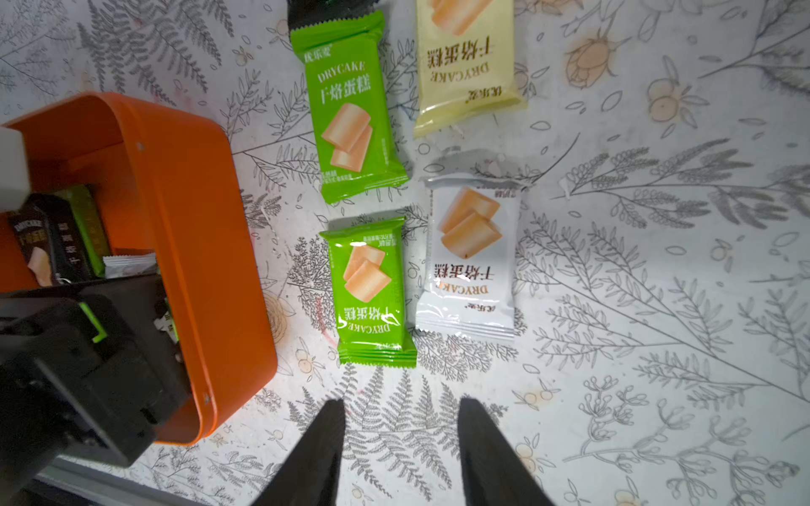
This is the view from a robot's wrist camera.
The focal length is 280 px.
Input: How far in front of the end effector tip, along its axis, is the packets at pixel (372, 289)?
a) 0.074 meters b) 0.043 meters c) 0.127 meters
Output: a)
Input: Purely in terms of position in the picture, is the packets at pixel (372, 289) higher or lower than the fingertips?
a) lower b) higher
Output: b)
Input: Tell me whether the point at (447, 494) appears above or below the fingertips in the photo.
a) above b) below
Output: b)
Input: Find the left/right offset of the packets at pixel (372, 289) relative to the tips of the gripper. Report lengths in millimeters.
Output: left by 17 millimeters
